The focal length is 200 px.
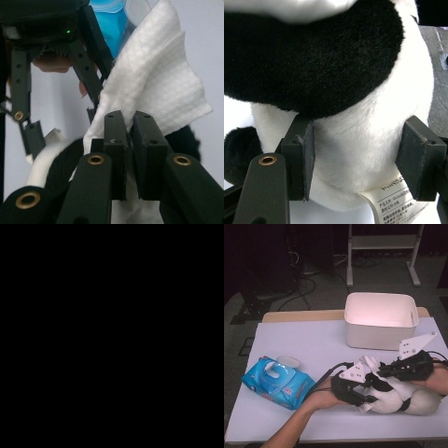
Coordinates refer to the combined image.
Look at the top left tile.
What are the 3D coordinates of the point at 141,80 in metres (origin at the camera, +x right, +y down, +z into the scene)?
(0.015, -0.016, 0.106)

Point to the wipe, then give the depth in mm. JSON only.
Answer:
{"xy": [156, 79], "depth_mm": 125}

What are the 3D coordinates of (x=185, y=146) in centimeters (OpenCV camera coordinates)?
(10.2, 4.9, 28.4)

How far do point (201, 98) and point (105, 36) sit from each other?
0.235 metres

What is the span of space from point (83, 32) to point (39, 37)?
3.8cm

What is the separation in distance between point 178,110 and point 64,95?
229mm

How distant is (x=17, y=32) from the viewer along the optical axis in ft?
0.444

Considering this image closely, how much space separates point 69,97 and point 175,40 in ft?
0.772

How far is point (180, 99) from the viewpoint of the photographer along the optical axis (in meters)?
0.127

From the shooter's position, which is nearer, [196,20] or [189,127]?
[189,127]

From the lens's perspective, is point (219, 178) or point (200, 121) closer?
point (219, 178)

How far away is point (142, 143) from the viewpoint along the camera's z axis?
0.078m

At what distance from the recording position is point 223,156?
0.279 meters

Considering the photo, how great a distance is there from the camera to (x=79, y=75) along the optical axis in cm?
15.7

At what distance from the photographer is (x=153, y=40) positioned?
10.3 cm

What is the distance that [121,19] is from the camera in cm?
33.8

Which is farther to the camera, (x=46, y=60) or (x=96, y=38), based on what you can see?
(x=46, y=60)

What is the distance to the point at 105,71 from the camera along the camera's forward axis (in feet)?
0.522
